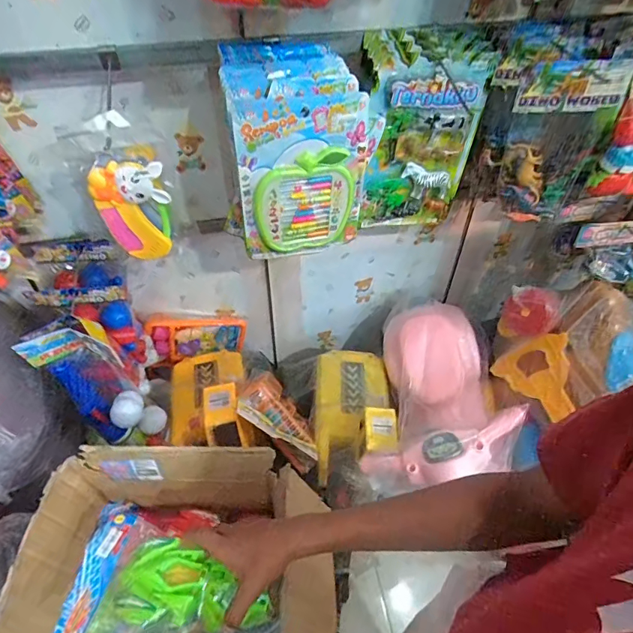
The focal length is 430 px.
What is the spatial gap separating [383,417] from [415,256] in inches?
20.53

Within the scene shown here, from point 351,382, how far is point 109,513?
26.99 inches

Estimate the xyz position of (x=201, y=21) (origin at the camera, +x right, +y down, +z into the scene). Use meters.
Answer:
(-0.203, -0.520, 0.759)

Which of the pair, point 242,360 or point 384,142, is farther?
point 242,360

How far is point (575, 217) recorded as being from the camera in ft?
3.66

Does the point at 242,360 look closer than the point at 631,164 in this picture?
No

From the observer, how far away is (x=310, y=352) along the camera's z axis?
1.50 metres

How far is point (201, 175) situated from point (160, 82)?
19.8cm

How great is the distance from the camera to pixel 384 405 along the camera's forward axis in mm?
1176

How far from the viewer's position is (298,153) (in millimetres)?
677

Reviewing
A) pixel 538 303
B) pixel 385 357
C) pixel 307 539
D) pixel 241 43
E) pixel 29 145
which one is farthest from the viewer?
pixel 385 357

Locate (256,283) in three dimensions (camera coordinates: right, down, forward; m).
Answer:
(-0.175, -0.095, 1.252)

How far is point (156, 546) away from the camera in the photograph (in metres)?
0.52

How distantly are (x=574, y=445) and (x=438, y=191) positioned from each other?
2.416 ft

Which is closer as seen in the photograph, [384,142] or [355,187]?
[355,187]

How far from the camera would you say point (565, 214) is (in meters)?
1.09

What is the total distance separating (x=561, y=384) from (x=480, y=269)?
0.47 m

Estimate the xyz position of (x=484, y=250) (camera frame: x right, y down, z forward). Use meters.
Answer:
(0.510, -0.202, 1.311)

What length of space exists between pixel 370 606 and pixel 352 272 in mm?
945

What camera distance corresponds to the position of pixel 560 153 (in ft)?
2.77

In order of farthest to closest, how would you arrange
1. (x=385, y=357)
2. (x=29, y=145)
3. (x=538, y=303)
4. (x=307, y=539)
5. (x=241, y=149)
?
1. (x=385, y=357)
2. (x=538, y=303)
3. (x=29, y=145)
4. (x=241, y=149)
5. (x=307, y=539)

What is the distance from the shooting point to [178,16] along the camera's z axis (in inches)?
29.61

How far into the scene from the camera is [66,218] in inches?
37.57
